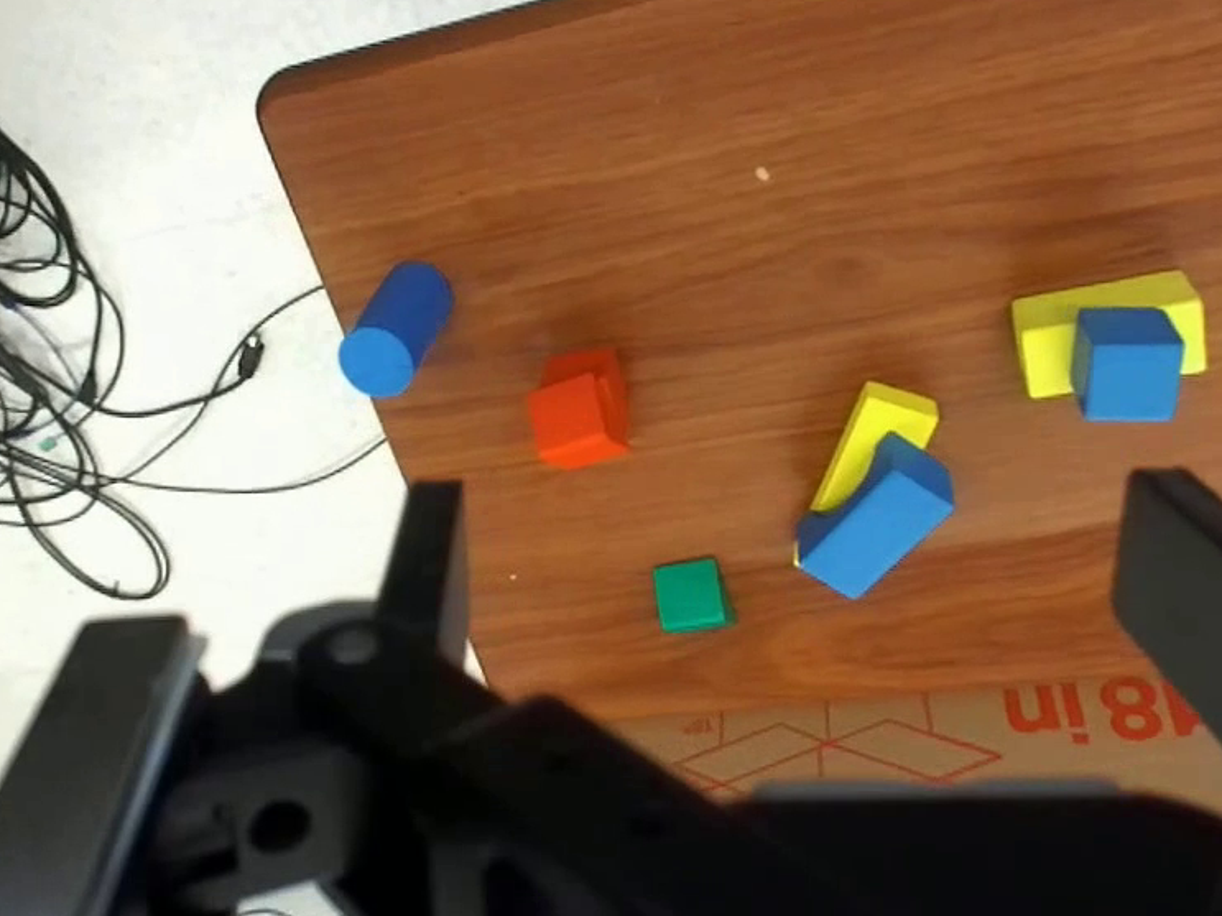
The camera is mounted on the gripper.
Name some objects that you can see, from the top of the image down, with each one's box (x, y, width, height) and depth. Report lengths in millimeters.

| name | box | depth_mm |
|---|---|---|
| blue cylinder | [339, 261, 113, 137] | 461 |
| yellow rectangular block | [1011, 271, 196, 129] | 439 |
| blue rectangular block | [1071, 308, 113, 115] | 400 |
| red cube | [528, 349, 100, 120] | 472 |
| yellow rectangular block | [811, 382, 128, 129] | 476 |
| blue rectangular block | [798, 434, 156, 165] | 456 |
| green cube | [653, 557, 81, 76] | 554 |

